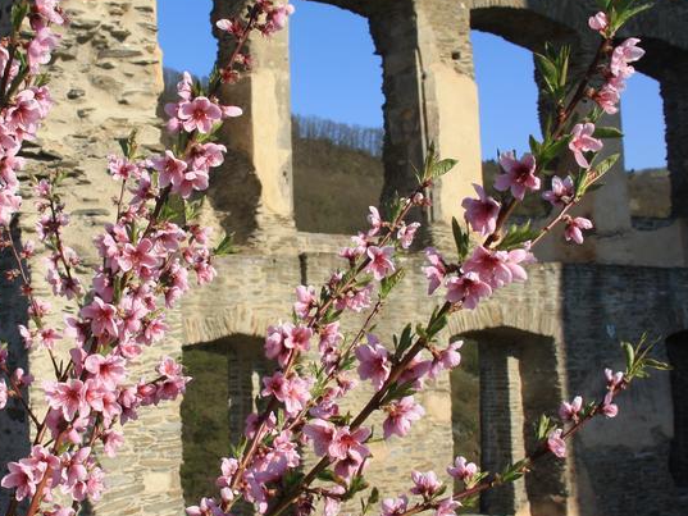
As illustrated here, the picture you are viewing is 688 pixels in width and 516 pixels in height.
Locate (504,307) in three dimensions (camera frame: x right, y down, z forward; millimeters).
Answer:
(1738, 550, 10639)

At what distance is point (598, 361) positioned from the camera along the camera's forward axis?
1123 centimetres

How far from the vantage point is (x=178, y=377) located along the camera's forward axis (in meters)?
3.20

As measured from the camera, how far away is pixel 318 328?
10.2 ft

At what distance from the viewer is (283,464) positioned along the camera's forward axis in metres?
2.66

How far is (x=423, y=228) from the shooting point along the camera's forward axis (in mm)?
11269

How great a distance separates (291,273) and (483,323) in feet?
8.60

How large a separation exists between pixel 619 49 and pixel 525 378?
9.10m

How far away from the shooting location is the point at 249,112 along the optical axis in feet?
33.2

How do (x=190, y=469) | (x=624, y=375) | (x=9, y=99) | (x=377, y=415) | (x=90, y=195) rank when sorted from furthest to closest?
1. (x=190, y=469)
2. (x=377, y=415)
3. (x=90, y=195)
4. (x=624, y=375)
5. (x=9, y=99)

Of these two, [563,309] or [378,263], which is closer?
[378,263]

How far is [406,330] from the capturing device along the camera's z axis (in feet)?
7.80

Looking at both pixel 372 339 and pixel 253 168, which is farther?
pixel 253 168

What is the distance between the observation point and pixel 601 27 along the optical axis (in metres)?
2.30

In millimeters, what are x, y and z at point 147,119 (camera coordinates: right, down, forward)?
(-1129, -798, 5408)

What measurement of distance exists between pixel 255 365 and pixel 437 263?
700cm

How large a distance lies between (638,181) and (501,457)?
39.6 meters

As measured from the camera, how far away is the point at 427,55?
11.8m

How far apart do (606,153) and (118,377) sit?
42.3 feet

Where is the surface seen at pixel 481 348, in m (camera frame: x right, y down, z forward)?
(1.61, 1.08, 11.49)

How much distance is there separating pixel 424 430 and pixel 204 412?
7.14m

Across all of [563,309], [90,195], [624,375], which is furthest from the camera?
[563,309]

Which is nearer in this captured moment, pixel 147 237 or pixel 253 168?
pixel 147 237
